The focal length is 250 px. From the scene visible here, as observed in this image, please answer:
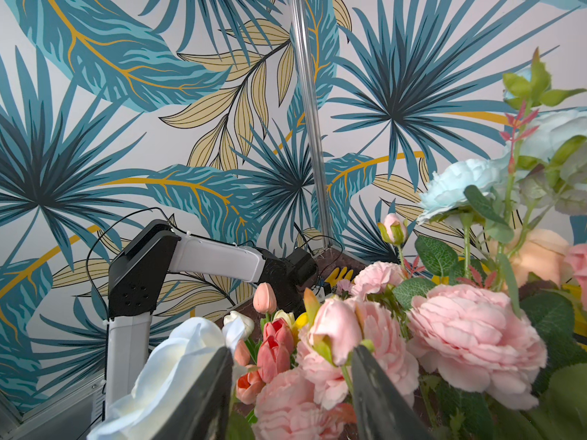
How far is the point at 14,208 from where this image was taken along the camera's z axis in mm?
511

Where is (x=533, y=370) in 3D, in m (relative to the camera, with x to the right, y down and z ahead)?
(0.138, 0.081, 0.144)

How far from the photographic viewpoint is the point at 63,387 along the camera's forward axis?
64.8 centimetres

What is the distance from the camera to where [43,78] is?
1.588ft

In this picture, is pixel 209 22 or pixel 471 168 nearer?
pixel 471 168

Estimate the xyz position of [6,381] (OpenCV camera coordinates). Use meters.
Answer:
(-0.678, 0.355, 0.577)

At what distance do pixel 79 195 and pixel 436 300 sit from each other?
28.37 inches

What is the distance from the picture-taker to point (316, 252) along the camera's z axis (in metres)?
1.068

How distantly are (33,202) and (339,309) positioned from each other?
2.337ft

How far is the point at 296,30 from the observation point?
756mm

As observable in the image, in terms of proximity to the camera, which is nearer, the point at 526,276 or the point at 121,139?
the point at 526,276

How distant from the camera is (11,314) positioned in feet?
1.810

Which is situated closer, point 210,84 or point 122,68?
point 122,68

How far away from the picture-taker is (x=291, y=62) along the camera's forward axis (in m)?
0.785

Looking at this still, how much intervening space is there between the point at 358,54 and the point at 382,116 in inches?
6.54

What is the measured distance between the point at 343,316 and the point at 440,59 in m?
0.614

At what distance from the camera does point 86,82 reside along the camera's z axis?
520 mm
